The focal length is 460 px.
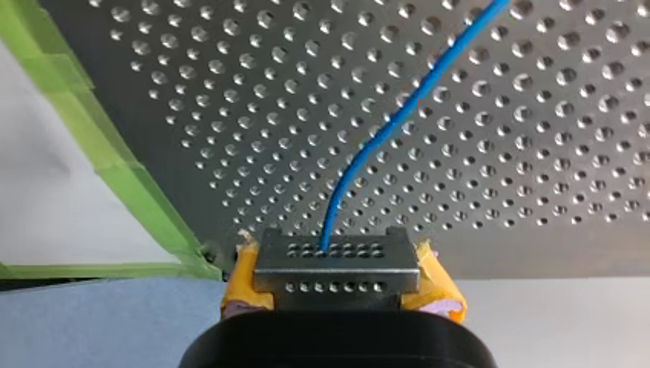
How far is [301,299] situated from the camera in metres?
0.117

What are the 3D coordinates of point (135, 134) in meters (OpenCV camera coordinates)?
(-0.132, -0.043, 0.320)

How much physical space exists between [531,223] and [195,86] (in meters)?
0.233

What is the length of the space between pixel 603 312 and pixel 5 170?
501 millimetres

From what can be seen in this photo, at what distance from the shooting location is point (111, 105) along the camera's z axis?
30.4cm

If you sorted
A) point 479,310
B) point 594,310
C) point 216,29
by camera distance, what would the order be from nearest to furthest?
point 216,29 → point 594,310 → point 479,310

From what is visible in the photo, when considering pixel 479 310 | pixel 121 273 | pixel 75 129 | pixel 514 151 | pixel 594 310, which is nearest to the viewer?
pixel 514 151

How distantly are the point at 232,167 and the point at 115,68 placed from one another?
0.311 feet

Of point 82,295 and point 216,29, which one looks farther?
point 82,295

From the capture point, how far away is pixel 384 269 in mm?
113

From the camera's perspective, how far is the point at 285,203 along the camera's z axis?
343 mm

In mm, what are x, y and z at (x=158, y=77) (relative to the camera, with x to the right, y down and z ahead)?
(-102, -72, 280)

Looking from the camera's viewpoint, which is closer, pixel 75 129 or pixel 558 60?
pixel 558 60

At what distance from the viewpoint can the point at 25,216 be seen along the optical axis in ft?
1.438

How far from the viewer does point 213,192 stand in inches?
13.76

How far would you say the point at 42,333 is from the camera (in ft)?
1.835

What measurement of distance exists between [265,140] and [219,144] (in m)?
0.035

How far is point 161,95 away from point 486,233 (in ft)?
0.774

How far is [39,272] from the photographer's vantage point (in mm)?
524

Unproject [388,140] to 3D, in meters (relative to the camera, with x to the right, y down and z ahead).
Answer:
(0.037, -0.034, 0.280)

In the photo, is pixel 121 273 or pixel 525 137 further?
pixel 121 273

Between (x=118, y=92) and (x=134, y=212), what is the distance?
0.128 metres

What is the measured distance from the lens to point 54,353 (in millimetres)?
579
